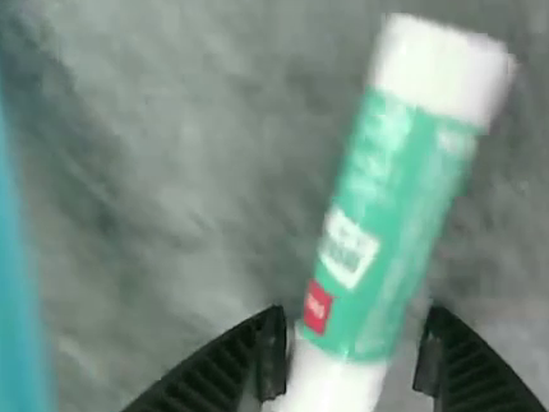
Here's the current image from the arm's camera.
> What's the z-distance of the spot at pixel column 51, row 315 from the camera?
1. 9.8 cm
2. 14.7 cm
2. 14.7 cm
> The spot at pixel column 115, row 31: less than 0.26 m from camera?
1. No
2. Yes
2. Yes
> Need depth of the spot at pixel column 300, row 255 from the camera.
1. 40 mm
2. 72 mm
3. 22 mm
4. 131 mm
4. 131 mm
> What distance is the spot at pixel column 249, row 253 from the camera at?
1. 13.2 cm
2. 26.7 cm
1. 13.2 cm
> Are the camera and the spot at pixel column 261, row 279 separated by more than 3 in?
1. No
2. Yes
2. Yes
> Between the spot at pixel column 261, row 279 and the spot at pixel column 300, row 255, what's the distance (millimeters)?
11 mm
